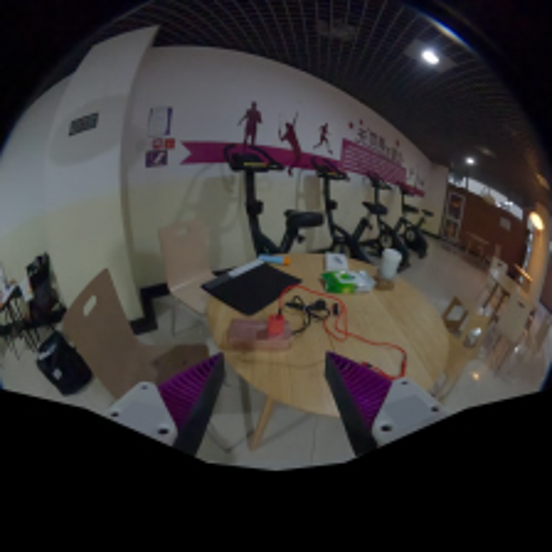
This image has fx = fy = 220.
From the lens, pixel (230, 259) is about two hundred thirty-nine centimetres away.
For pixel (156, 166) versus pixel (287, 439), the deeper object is pixel (156, 166).
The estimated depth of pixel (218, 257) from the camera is two hundred twenty-nine centimetres.
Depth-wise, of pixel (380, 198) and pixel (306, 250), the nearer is pixel (306, 250).
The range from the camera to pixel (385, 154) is three hundred twenty-one centimetres.
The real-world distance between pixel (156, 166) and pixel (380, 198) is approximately three hundred seventy-three centimetres.
